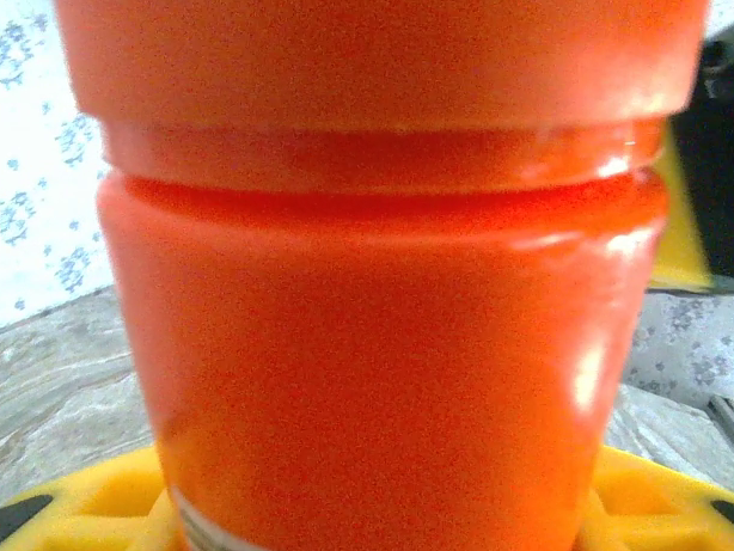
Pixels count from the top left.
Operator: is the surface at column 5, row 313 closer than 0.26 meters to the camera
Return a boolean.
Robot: False
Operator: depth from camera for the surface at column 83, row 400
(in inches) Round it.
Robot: 14
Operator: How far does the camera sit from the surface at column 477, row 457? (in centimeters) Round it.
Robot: 4
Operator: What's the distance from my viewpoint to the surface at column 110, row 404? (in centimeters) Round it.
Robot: 36
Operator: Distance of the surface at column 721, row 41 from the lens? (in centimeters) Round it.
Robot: 11
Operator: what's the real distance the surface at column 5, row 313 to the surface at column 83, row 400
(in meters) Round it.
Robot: 0.14
